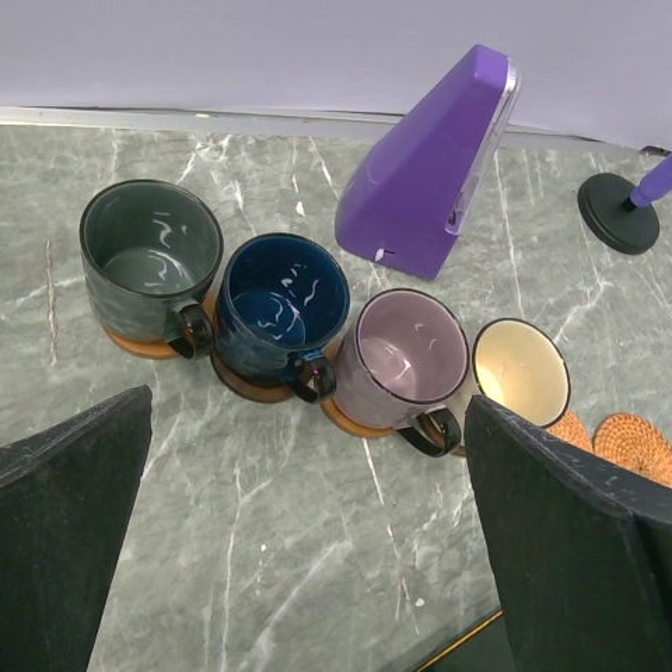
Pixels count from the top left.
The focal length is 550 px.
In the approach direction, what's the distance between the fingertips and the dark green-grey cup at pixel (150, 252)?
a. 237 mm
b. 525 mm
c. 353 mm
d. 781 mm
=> a.
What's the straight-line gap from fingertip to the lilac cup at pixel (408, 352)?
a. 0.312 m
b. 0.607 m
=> a.
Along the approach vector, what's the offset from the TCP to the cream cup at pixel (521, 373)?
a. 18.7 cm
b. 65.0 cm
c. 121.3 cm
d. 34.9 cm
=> a.
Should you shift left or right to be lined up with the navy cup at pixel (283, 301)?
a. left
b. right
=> a.
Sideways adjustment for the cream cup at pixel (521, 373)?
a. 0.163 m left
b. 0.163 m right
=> b.
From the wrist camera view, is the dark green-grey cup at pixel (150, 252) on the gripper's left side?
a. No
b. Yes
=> b.
